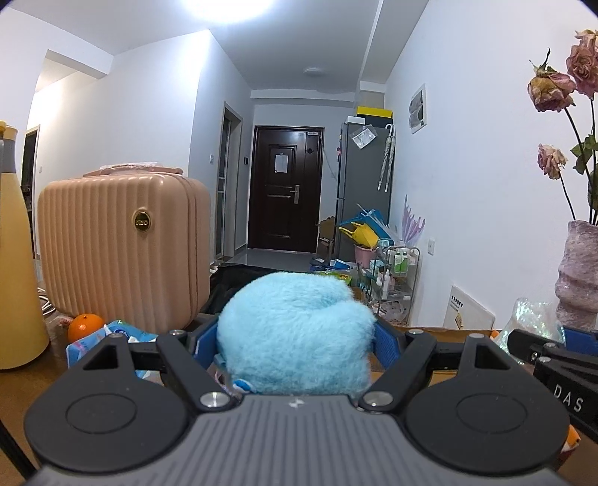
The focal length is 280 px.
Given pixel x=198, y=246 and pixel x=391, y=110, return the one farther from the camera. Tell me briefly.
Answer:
That would be pixel x=391, y=110.
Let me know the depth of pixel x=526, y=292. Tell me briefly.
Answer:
Roughly 69.5 cm.
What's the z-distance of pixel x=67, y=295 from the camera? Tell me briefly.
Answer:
Looks like 33.1 cm.
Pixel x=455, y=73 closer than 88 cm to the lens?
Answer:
No
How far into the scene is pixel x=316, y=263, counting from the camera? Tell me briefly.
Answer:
Pixel x=316, y=263 sits about 320.1 cm away.
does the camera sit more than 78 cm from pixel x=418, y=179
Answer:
Yes
